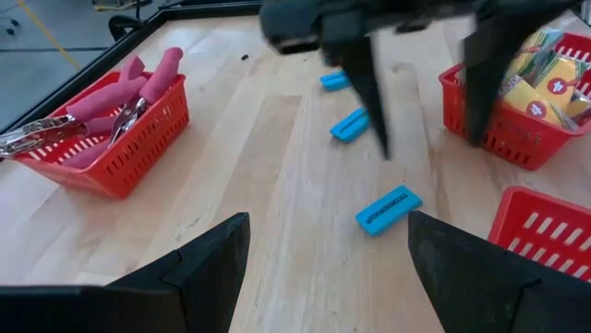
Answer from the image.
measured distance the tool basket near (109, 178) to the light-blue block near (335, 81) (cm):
26
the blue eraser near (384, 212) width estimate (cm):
2
